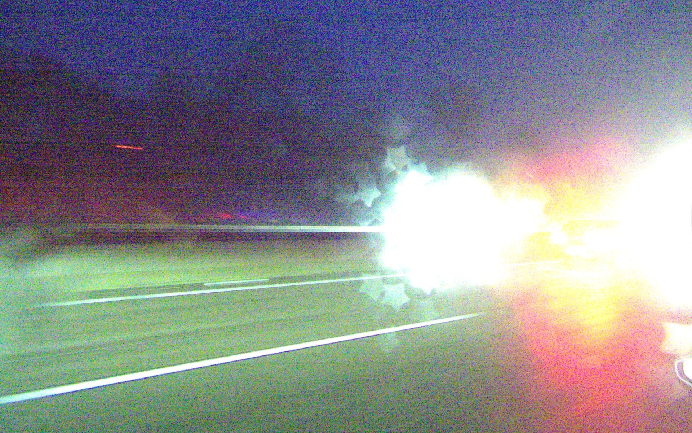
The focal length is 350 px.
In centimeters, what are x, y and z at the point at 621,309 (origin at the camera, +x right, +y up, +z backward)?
(483, -153, -628)

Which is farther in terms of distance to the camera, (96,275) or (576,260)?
(576,260)

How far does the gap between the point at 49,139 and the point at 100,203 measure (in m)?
7.63

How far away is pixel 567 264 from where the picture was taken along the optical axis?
1041cm

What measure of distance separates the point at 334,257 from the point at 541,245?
643 centimetres

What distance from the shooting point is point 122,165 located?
34.5 metres

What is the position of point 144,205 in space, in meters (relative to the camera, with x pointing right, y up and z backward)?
(-18.18, 1.19, -31.63)

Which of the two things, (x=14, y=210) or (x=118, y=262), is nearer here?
(x=118, y=262)

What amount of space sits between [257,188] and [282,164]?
8947 mm

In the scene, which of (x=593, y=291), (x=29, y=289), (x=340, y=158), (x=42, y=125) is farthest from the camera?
(x=340, y=158)

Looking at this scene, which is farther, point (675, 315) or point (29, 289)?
point (29, 289)

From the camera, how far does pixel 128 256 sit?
7875mm

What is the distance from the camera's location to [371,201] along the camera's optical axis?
51942 millimetres

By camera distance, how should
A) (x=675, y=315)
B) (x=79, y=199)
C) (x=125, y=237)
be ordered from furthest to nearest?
(x=79, y=199) > (x=125, y=237) > (x=675, y=315)

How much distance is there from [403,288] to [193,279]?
4910 mm

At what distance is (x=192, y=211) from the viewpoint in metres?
33.2

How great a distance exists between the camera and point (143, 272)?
26.1 feet

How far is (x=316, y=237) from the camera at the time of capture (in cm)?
1036

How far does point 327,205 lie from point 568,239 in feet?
105

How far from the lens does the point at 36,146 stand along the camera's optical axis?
28.9m

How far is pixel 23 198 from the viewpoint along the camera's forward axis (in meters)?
25.6

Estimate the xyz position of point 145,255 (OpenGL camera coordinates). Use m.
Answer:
(-4.59, -0.79, -8.02)

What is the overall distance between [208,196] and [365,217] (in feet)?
64.2
